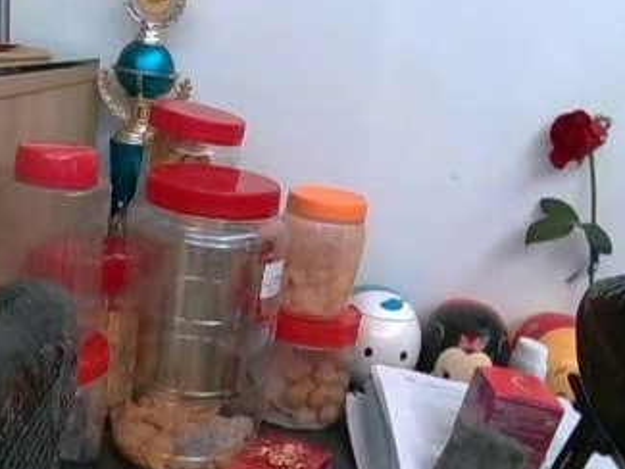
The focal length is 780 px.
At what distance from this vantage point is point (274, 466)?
636 mm

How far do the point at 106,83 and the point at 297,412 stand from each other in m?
0.41

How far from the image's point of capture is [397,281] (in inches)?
37.36

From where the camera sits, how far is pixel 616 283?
0.10 m

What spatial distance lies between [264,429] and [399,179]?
0.34m

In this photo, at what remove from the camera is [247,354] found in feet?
2.16

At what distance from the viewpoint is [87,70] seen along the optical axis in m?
0.83

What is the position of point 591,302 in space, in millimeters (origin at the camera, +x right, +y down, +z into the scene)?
(36, 9, 104)

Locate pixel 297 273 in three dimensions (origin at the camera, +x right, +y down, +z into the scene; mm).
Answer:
(-16, 37, 725)

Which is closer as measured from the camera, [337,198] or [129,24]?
[337,198]

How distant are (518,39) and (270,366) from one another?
46.0 centimetres

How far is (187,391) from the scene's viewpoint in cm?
65.4

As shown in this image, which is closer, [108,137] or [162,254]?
[162,254]

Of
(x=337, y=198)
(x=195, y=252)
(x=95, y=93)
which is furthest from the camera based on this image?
(x=95, y=93)

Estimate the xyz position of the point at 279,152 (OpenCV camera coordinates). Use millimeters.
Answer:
(-40, -94, 914)

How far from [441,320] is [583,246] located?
0.642ft

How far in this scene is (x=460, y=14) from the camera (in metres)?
0.88

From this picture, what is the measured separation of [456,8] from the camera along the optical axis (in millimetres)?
879

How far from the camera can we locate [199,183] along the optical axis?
2.022ft

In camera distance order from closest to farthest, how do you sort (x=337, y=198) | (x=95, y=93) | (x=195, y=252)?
(x=195, y=252) → (x=337, y=198) → (x=95, y=93)

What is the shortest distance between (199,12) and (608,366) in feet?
2.74

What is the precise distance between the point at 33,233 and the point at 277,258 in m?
0.20

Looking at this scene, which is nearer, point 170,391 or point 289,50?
point 170,391
